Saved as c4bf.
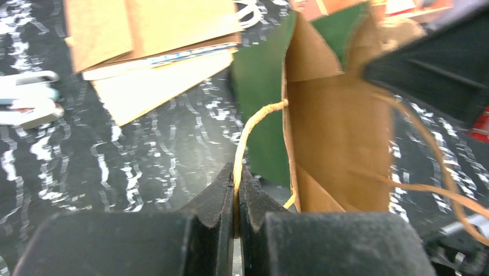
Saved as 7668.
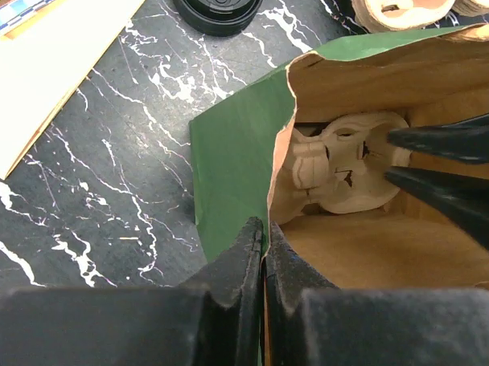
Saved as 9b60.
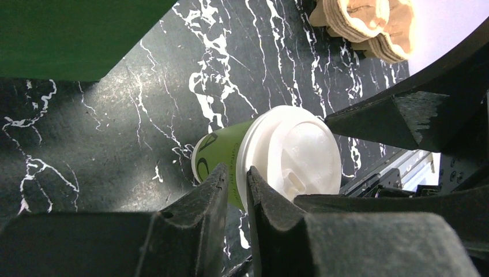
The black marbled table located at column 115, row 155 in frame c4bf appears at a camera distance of 17.2 inches.
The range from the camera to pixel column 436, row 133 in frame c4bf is 20.1 inches.
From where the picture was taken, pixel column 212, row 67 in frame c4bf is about 19.2 inches away.
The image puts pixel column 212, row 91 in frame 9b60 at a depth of 10.4 inches.
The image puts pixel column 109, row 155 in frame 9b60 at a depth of 8.1 inches.
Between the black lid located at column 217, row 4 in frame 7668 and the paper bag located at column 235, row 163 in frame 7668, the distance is 8.2 inches.
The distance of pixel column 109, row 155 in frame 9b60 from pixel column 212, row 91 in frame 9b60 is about 4.6 inches.
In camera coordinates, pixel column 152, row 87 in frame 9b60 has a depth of 8.9 inches.
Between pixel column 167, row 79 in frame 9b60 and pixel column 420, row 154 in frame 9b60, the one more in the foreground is pixel column 167, row 79 in frame 9b60.
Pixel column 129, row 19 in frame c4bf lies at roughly 18.3 inches from the camera.
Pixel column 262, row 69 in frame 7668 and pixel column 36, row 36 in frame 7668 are 8.2 inches apart.
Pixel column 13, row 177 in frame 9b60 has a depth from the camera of 6.7 inches.
